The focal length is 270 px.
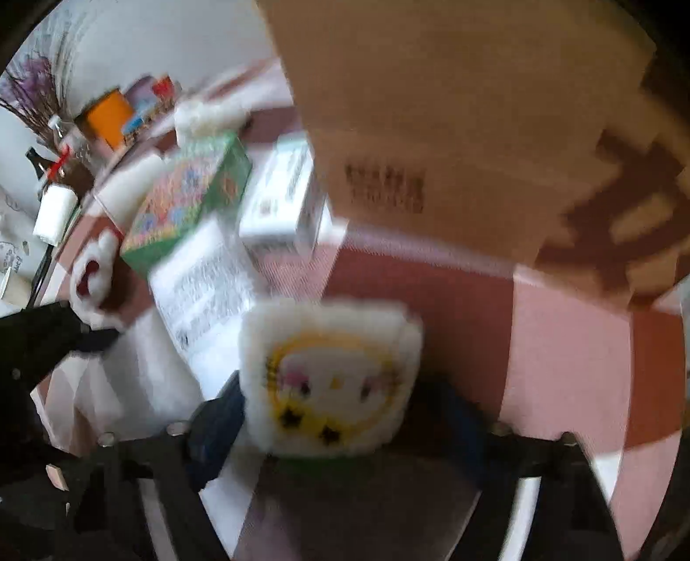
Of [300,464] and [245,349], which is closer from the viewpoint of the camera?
[245,349]

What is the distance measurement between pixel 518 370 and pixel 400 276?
0.282ft

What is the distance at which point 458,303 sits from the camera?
13.8cm

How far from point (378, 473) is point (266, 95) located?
46.3 cm

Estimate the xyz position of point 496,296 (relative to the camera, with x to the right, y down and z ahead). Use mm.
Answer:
(86, 8, 136)

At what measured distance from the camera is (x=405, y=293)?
0.481ft

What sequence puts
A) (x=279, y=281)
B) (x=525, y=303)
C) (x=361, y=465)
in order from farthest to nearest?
(x=279, y=281)
(x=525, y=303)
(x=361, y=465)

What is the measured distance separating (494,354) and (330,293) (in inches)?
3.87

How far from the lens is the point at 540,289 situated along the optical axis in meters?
0.131

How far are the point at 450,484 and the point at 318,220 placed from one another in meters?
0.174

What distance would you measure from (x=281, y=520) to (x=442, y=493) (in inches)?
3.37

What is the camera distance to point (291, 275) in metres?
0.166

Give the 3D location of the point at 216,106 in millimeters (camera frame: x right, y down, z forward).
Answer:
(-142, -200, 232)

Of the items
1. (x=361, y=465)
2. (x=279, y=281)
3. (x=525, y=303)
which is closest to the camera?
(x=361, y=465)

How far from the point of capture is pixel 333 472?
0.108m

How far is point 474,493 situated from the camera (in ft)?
0.290

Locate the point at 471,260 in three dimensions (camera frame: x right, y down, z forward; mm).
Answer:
(75, -13, 148)

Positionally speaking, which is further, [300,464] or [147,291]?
[147,291]

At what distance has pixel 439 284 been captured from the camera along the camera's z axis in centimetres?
14.6

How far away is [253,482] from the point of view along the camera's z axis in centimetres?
11.0

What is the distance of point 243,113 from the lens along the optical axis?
0.250 metres

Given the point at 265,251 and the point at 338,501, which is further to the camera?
the point at 265,251

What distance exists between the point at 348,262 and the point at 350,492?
0.129 metres
